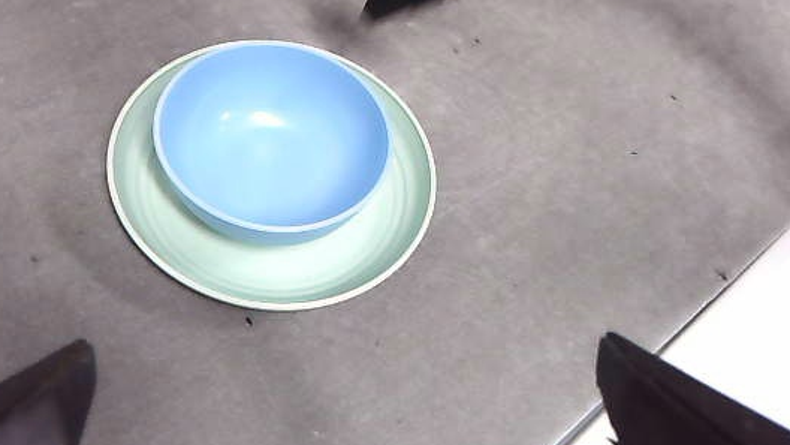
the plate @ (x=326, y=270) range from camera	39.9 centimetres.
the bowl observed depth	44.5 centimetres.
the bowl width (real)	14.0 centimetres.
